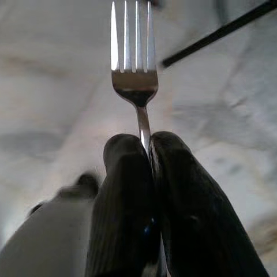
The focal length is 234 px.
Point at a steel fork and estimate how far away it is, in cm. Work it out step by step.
Position in the image: (134, 80)
Edge pixels: (112, 79), (157, 76)
Size in pixels = √((157 - 112)² + (79 - 76)²) = 45 px
True size ≈ 2.3 cm
Depth = focal length · true size / size in pixels = 234 · 2.3 / 45 = 12.0 cm
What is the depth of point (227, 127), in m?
0.664
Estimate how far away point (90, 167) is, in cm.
63.7
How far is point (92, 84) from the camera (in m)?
0.645
